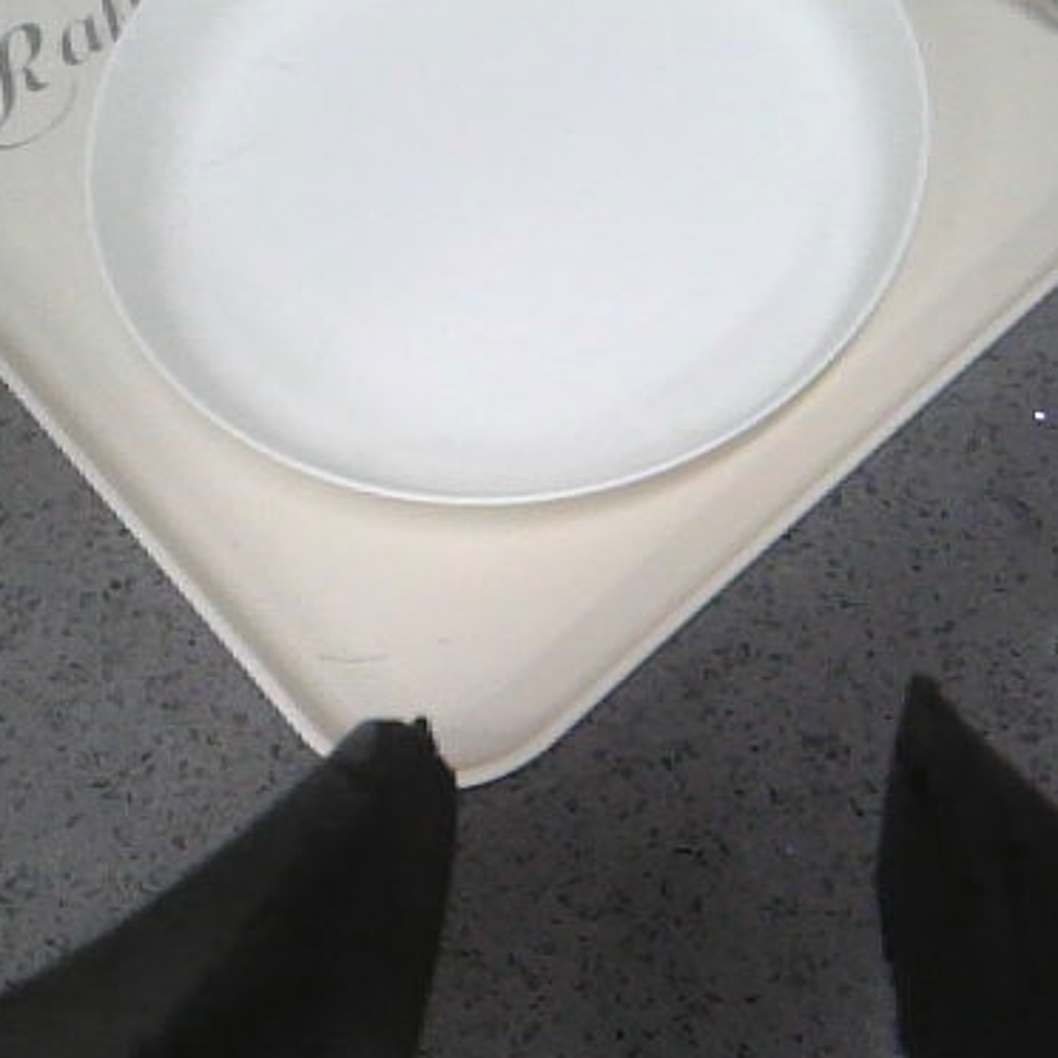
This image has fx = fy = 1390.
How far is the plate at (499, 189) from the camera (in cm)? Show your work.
Real size ~ 18.1 cm
Edge pixels: (89, 193), (920, 193)
Size in the image = 920 - 89 = 831 px
Depth = focal length * real size / size in the image = 1390 * 18.1 / 831 = 30.3 cm
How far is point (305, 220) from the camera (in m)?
0.321
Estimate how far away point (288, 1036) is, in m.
0.086
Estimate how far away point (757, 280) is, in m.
0.309
